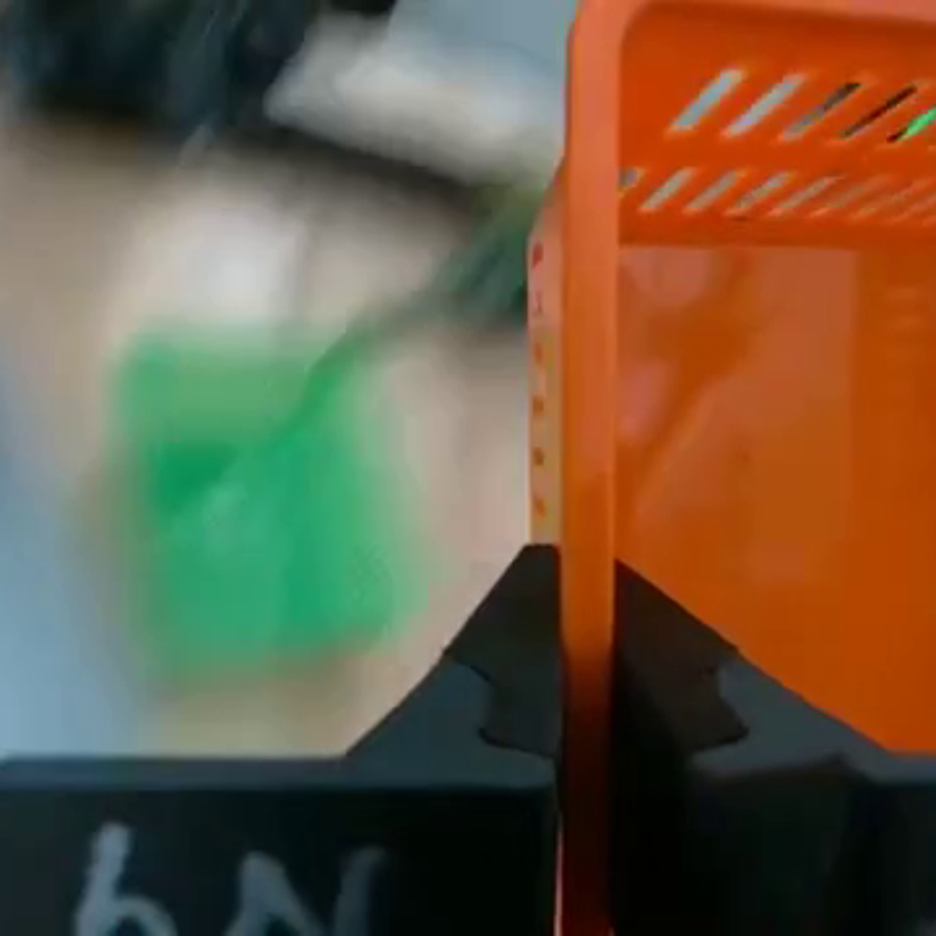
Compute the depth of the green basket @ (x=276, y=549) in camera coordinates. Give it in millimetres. Close to 440 mm.
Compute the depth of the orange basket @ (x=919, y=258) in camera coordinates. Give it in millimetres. Close to 196 mm.
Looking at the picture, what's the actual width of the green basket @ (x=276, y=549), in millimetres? Around 147 mm across.
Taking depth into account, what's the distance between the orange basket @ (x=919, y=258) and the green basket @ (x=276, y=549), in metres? 0.333 m or so.
